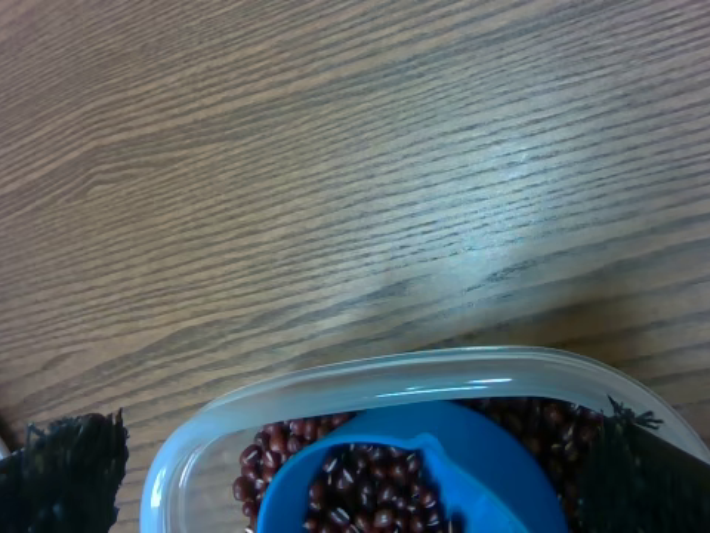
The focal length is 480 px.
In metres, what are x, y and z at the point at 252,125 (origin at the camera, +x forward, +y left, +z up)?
(0.219, 0.047, 0.064)

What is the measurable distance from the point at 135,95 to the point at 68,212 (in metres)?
0.073

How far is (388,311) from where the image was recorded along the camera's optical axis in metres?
0.198

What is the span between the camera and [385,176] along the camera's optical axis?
7.80 inches

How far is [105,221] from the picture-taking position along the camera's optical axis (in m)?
0.248

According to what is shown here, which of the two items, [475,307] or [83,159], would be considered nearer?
[475,307]

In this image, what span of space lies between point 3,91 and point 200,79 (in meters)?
0.133

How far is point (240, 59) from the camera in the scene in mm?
220

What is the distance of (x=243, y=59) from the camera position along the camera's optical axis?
22.0 cm

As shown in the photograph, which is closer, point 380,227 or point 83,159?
point 380,227

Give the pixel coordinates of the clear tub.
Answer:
(411, 375)

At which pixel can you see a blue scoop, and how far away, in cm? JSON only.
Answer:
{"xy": [485, 459], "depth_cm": 11.6}

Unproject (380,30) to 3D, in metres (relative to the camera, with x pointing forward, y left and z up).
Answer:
(0.198, -0.011, 0.098)

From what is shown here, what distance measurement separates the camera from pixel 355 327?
20.3 cm

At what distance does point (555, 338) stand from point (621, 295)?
2.8cm

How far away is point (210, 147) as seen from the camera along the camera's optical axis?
22.6 cm

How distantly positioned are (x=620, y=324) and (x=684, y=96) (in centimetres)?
8.2

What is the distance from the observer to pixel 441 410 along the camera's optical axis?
0.127 m
